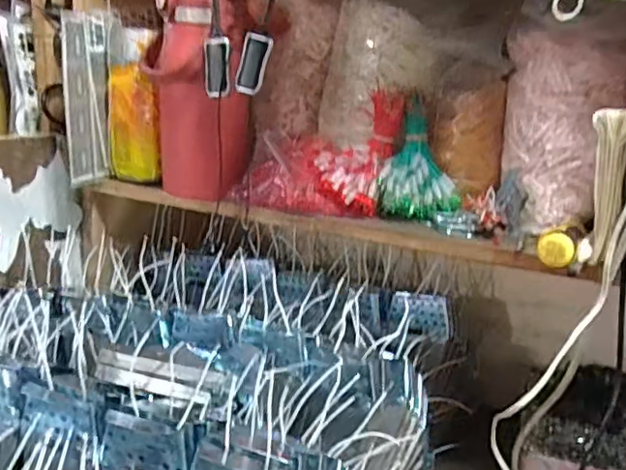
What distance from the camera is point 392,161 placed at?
0.603m

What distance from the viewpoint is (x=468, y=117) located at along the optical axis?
60.9 centimetres

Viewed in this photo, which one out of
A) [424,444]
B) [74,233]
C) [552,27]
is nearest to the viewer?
[552,27]

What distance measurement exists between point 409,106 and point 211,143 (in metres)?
0.203

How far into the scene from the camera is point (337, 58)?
25.72 inches

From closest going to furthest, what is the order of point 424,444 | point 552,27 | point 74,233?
point 552,27 < point 424,444 < point 74,233

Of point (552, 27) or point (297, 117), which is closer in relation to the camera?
point (552, 27)

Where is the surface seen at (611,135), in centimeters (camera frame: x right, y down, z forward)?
(23.2, -7.7, 46.3)

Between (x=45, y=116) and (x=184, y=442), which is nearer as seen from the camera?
(x=184, y=442)

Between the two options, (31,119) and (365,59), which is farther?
(31,119)

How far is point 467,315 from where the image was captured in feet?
2.620

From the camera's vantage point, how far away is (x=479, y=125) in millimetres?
607

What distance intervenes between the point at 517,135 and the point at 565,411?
1.063ft

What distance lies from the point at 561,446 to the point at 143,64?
0.620 metres

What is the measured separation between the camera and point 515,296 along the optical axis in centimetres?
80.8

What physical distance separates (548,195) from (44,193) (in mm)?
543

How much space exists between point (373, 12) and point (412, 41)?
0.049 m

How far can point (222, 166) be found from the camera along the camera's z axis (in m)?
0.596

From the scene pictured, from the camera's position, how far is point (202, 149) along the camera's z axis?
0.603 m

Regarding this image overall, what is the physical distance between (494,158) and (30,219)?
1.676ft

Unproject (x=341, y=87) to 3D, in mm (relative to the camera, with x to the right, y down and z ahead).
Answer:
(30, -160, 646)

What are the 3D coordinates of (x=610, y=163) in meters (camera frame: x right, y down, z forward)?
(0.233, -0.056, 0.466)

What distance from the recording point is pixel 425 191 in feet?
1.956
